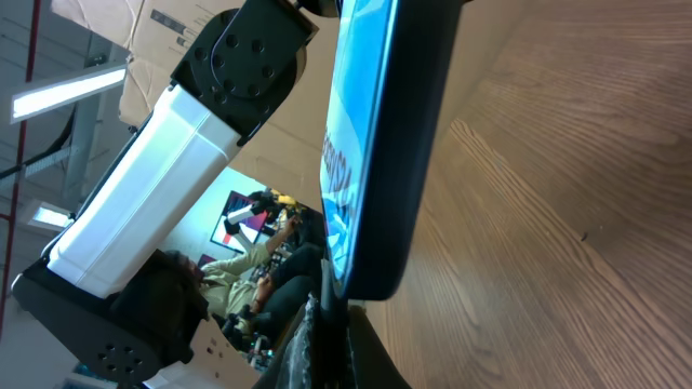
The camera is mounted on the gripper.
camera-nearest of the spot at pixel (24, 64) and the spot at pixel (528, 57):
the spot at pixel (528, 57)
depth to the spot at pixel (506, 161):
53.0 centimetres
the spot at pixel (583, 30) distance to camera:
49.7 centimetres
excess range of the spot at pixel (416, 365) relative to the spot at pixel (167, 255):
18.5 centimetres
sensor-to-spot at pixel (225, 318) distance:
192.1 centimetres
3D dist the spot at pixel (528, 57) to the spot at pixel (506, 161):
21.1 centimetres
